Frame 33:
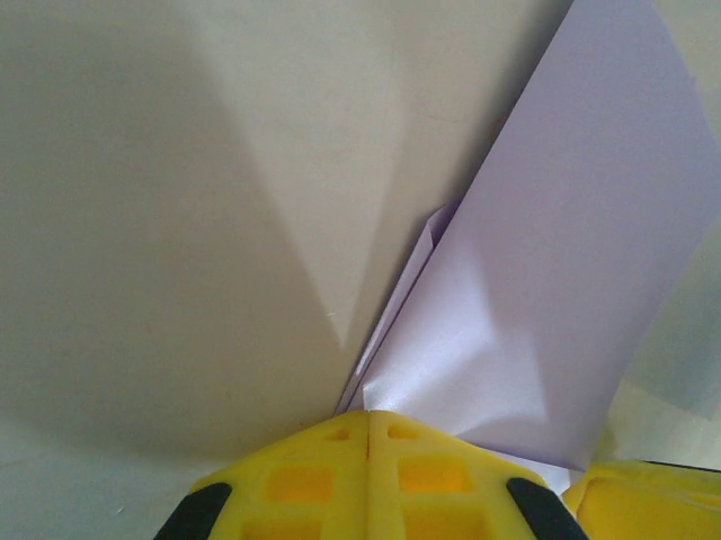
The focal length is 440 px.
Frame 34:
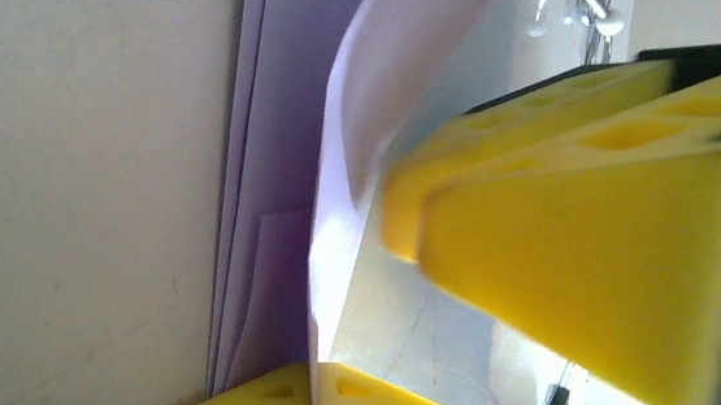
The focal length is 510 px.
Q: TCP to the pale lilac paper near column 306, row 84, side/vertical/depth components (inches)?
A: 0.1 inches to the left, 2.0 inches up and 0.8 inches forward
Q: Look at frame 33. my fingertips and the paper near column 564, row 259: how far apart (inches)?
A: Approximately 2.6 inches
